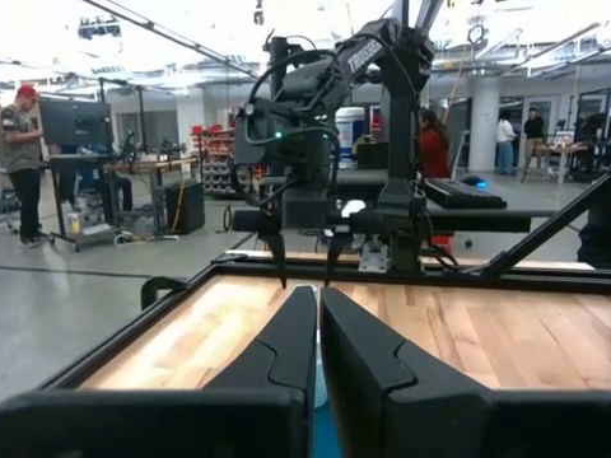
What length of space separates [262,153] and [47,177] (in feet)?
14.425

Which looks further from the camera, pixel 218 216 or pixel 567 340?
pixel 218 216

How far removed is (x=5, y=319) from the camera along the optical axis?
92.09 inches

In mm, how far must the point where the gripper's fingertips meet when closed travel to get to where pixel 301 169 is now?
375

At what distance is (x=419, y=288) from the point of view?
0.726 meters

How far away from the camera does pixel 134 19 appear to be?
14.523ft

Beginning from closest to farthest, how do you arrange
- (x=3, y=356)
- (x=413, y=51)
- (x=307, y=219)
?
1. (x=307, y=219)
2. (x=413, y=51)
3. (x=3, y=356)

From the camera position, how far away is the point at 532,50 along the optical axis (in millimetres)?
4474

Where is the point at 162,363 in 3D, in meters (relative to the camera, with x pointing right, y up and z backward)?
(-0.177, -0.166, -0.495)

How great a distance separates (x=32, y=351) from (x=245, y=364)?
8.145 ft

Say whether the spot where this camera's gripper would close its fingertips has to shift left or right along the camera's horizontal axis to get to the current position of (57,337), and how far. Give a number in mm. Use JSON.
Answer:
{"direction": "left", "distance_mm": 1354}

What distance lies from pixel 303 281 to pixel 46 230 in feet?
13.478

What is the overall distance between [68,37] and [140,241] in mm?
2823

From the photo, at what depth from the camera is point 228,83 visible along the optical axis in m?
5.026

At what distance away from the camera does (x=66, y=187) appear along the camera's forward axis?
12.334 ft

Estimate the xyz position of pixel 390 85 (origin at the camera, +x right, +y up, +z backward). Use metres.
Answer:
(0.131, 0.224, -0.654)

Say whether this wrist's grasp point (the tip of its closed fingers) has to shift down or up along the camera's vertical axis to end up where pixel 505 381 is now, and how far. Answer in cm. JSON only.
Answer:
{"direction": "down", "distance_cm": 15.0}

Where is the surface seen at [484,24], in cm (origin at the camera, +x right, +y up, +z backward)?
(183.5, 210.7, -435.8)

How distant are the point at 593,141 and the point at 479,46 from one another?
1.554m

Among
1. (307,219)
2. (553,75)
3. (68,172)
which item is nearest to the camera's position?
(307,219)

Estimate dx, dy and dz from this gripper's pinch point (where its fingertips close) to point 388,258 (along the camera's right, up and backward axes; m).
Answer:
(0.153, -0.037, -0.682)

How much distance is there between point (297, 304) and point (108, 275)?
3.310 metres

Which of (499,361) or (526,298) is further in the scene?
(526,298)

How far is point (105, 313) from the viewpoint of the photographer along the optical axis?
2.426 m

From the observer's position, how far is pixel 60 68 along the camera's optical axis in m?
4.811

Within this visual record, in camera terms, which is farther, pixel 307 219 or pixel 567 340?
pixel 567 340

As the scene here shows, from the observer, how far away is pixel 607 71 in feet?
14.840
